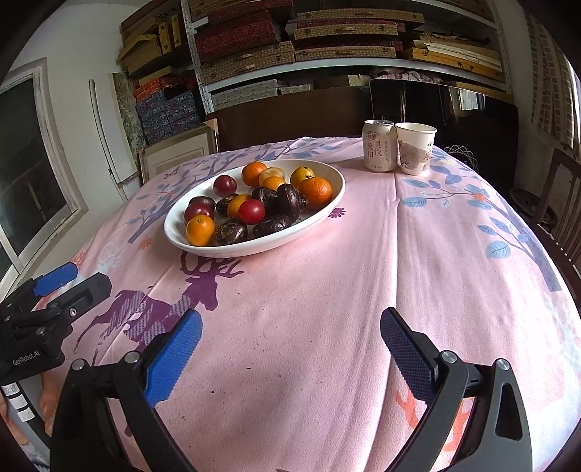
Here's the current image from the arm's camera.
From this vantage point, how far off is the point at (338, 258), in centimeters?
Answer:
22.2
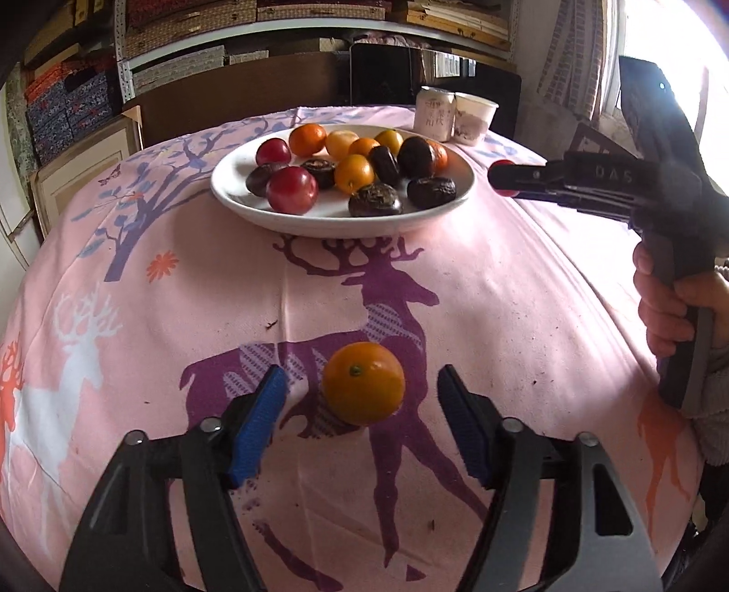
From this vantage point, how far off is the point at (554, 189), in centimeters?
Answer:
13.2
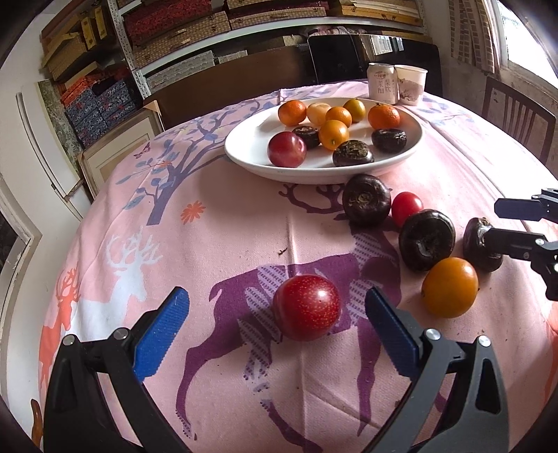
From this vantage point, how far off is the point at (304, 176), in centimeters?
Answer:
17.4
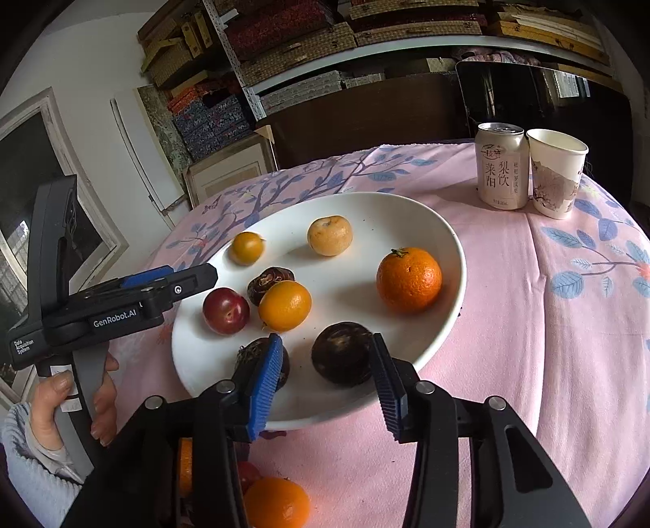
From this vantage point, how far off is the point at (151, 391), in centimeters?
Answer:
19.7
